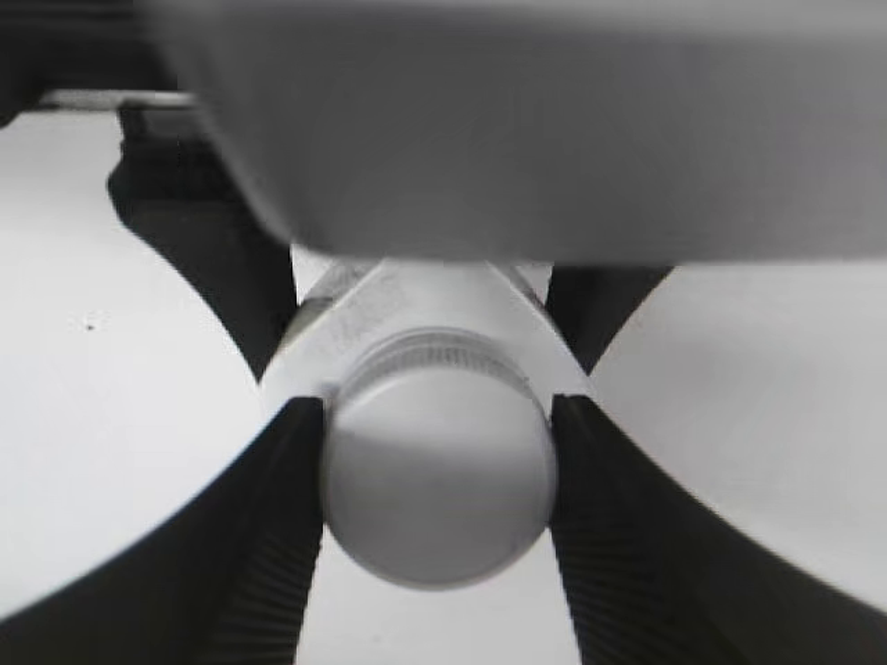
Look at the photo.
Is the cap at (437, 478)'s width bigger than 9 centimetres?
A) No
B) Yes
A)
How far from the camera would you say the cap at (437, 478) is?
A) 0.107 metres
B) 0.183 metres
A)
